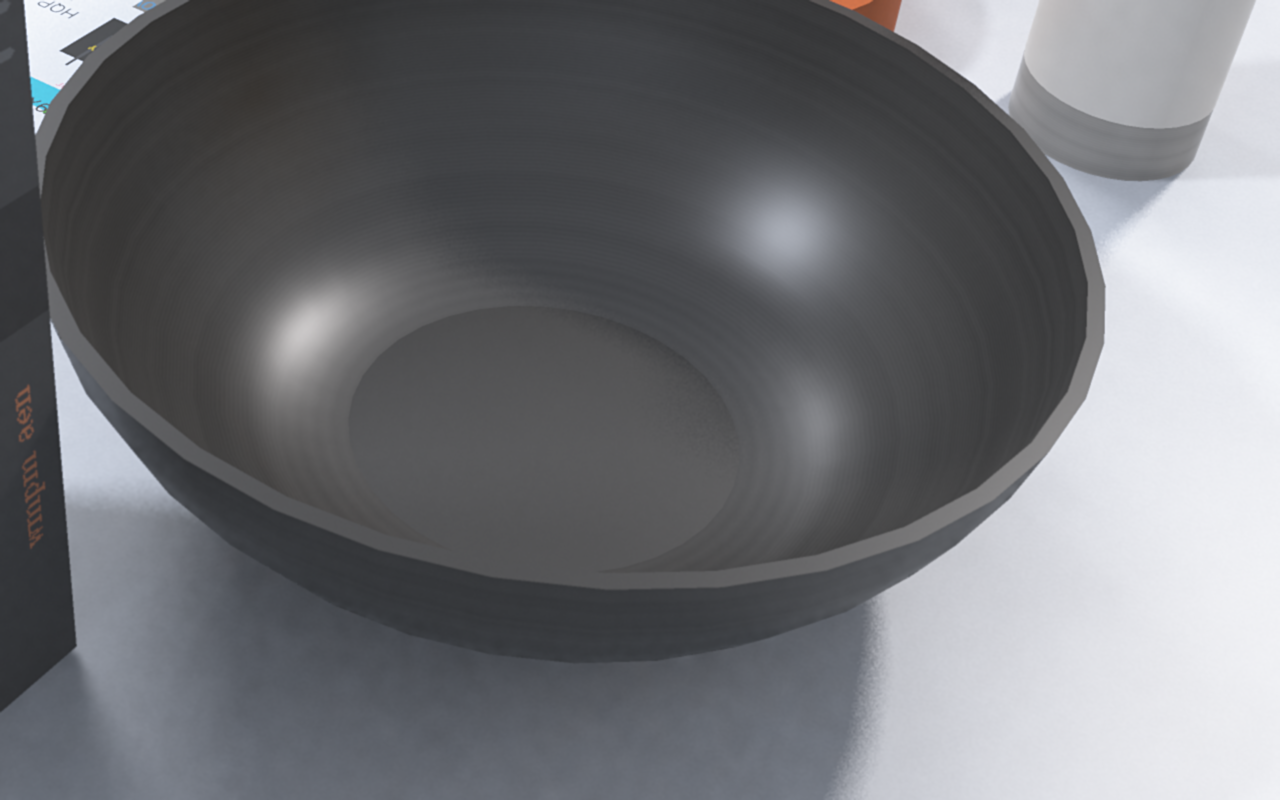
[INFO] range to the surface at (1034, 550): 36.3 cm
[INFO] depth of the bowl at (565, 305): 39.1 cm
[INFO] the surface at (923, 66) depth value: 37.6 cm
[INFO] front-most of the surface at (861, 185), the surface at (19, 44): the surface at (19, 44)
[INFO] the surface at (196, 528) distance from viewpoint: 33.8 cm
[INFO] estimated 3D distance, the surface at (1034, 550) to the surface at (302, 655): 13.6 cm
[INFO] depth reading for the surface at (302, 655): 32.0 cm
